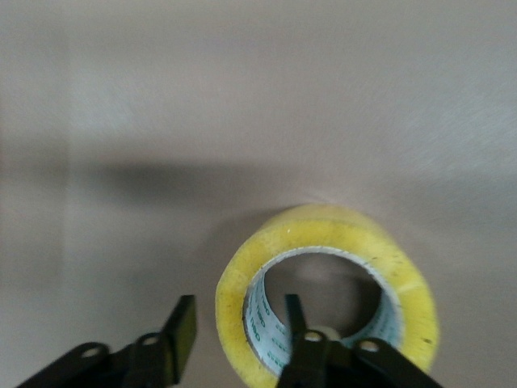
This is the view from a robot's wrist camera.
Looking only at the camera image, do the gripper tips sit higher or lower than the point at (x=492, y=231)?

lower

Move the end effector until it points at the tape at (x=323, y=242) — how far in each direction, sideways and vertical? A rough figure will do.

right: 0.04 m, then up: 0.04 m

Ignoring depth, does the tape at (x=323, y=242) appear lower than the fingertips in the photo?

no

